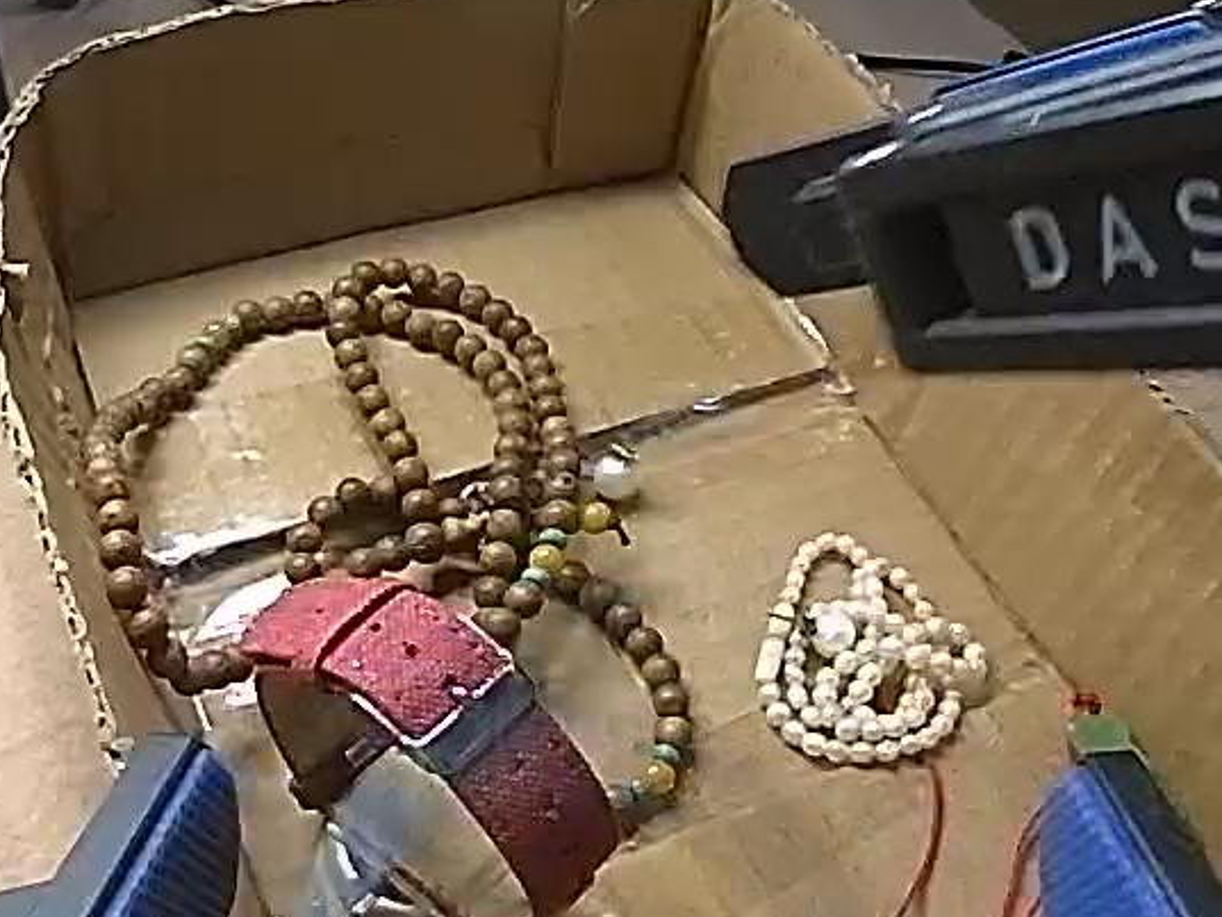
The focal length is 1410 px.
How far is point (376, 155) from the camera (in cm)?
31.5
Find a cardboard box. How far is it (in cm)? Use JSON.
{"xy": [526, 133], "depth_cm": 33.1}
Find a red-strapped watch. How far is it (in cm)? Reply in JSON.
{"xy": [362, 667], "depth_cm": 18.3}
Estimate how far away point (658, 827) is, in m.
0.234
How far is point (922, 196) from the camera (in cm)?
10.3
